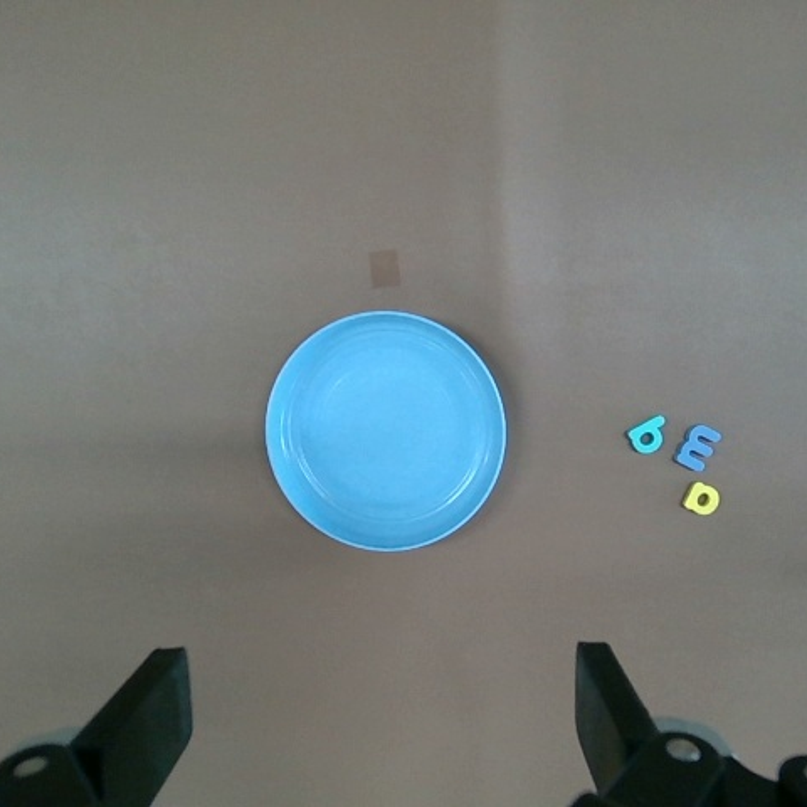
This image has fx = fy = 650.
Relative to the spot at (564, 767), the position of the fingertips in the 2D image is higher.
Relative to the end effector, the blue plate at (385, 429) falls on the left.
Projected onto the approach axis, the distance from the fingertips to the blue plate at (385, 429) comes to 39.0cm.
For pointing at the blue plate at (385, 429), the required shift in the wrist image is up.
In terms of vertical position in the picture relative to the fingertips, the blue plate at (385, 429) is further up.
